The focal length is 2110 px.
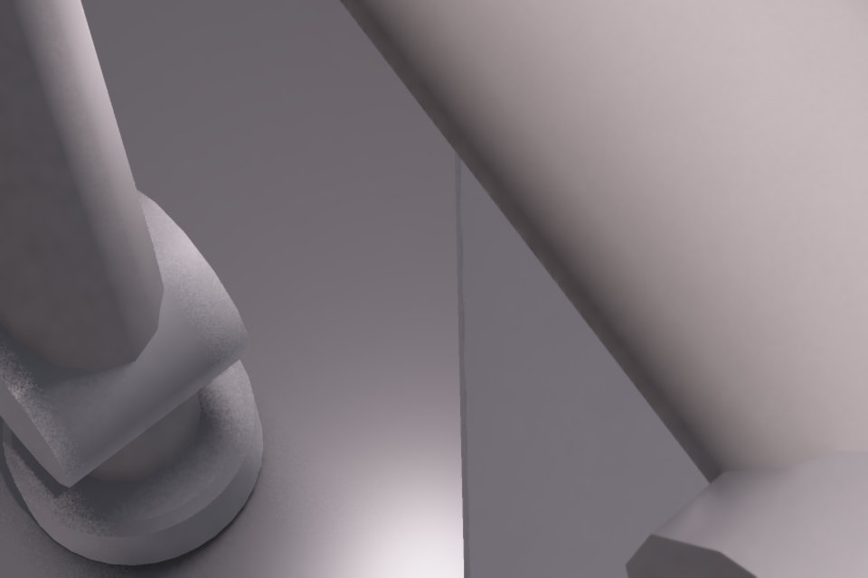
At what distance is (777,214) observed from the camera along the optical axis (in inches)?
9.14

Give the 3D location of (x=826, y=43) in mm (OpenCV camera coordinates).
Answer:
(43, -27, 234)

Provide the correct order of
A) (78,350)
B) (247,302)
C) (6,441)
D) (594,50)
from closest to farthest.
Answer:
(594,50) → (78,350) → (6,441) → (247,302)

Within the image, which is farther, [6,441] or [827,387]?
[6,441]

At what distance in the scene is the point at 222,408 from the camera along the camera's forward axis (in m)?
0.793

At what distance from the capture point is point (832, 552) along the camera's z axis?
225 millimetres

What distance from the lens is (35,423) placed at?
2.284 ft

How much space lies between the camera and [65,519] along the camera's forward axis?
776 millimetres

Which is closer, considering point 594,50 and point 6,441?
point 594,50

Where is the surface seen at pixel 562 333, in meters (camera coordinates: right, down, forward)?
(0.094, 0.033, 1.541)

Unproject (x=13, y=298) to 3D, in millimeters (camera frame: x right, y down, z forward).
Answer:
(-132, 3, 663)

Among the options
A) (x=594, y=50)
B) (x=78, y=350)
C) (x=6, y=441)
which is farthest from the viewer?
(x=6, y=441)

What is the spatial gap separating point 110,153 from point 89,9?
325 millimetres

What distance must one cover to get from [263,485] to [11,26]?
1.025 ft

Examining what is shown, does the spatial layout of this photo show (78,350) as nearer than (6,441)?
Yes

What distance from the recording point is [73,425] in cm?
70.3

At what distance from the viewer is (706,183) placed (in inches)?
9.17

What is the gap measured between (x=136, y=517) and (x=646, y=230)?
0.558 metres

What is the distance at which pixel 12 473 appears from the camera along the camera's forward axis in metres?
0.788

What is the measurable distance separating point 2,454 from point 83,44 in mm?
288

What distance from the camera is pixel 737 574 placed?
23.1 centimetres

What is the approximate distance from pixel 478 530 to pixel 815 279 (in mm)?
1247

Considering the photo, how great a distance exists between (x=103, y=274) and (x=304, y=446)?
7.35 inches
